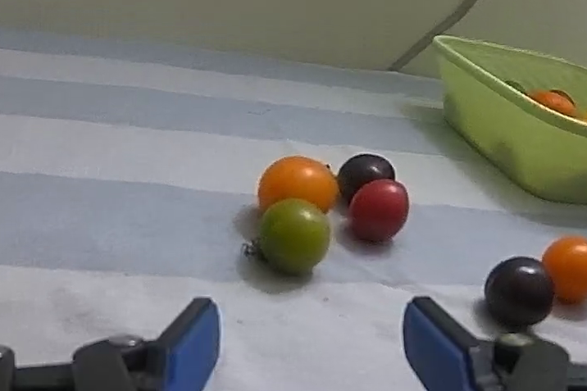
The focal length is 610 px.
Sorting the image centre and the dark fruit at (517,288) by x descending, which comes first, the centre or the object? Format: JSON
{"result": "the object"}
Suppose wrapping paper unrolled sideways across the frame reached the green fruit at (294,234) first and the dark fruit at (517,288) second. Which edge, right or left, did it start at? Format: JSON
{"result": "left"}
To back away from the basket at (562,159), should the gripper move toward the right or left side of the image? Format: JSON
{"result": "left"}
